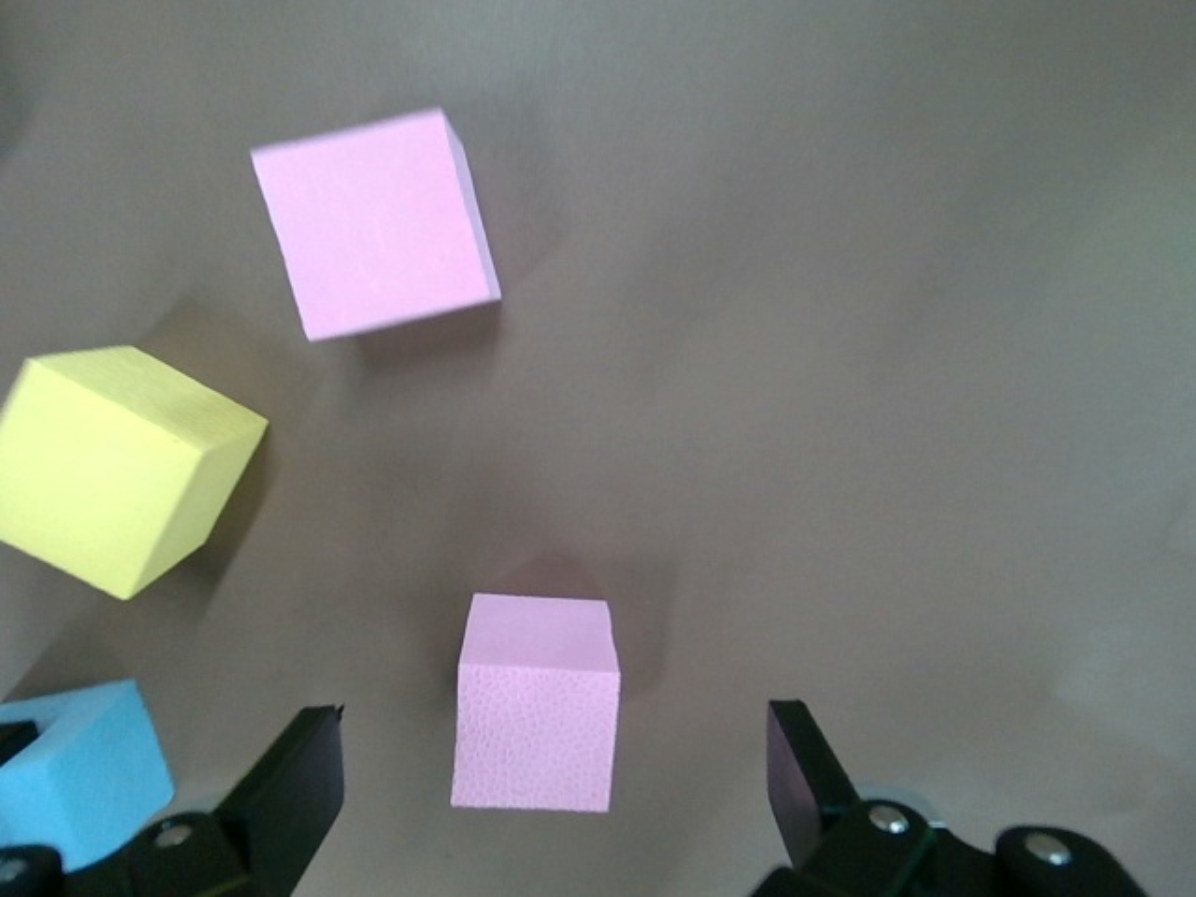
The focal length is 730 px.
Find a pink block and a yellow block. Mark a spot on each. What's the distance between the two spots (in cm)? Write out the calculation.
Pink block: pixel (370, 204), depth: about 22.9 cm
Yellow block: pixel (126, 456), depth: about 23.3 cm
Gap across the image: about 11.4 cm
Depth gap = 23.3 - 22.9 = 0.4 cm
Distance = sqrt(gap across the image^2 + depth gap^2) = sqrt(11.4^2 + 0.4^2) = 11.4 cm
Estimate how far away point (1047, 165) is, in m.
0.30
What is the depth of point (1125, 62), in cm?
29.0
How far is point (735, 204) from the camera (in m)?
0.29
